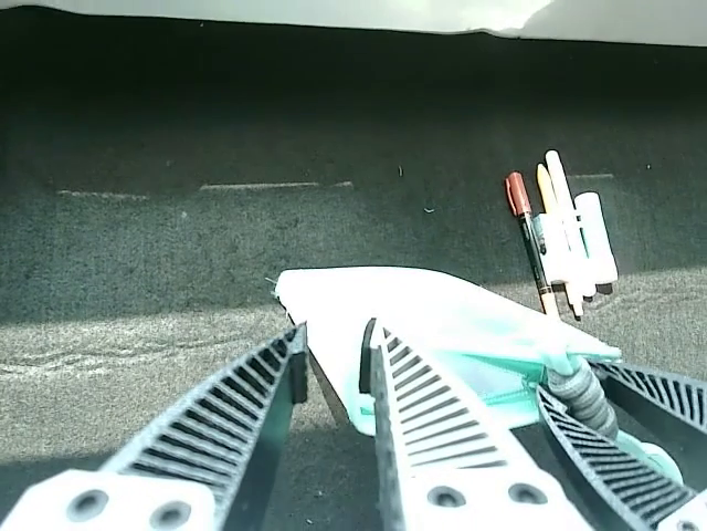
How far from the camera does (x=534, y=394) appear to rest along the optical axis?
0.599 feet

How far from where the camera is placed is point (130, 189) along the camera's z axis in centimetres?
35.9

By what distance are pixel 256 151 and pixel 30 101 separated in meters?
0.164

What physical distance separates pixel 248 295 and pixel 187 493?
0.284 metres

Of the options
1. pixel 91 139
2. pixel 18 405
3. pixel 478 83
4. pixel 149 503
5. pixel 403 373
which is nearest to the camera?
pixel 149 503

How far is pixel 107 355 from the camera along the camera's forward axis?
322 mm

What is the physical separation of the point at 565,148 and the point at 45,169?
1.372 feet

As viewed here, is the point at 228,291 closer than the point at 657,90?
Yes

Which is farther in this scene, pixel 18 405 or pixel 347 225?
pixel 347 225

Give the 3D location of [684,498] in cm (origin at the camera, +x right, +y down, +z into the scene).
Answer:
(10.0, 7.0, 14.5)

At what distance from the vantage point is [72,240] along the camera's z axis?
0.340m

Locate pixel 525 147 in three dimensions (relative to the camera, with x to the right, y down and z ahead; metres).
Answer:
(0.161, -0.097, 0.441)

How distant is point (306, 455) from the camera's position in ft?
1.073

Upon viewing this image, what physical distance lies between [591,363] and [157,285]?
10.59 inches

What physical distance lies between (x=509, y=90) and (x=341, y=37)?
0.520ft

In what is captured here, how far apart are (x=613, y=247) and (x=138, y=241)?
380 millimetres

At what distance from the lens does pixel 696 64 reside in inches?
20.30

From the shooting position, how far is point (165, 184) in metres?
0.366

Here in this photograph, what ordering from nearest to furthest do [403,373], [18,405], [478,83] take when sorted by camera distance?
[403,373]
[18,405]
[478,83]

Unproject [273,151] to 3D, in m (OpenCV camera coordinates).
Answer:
(-0.053, -0.084, 0.391)

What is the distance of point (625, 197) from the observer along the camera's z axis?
17.56 inches

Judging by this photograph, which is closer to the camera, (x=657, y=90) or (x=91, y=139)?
(x=91, y=139)

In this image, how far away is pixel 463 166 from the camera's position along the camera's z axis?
422mm
